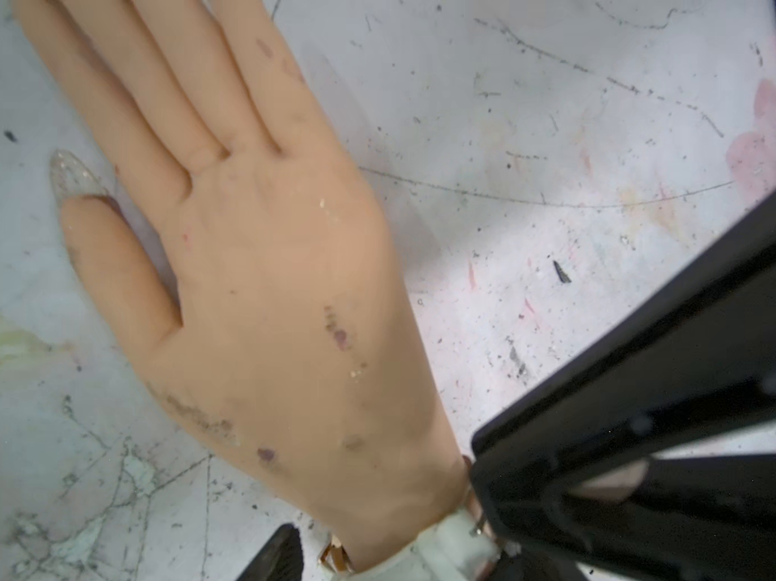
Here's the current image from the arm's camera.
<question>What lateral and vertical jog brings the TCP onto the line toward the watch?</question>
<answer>Right: 0.7 cm and down: 0.3 cm</answer>
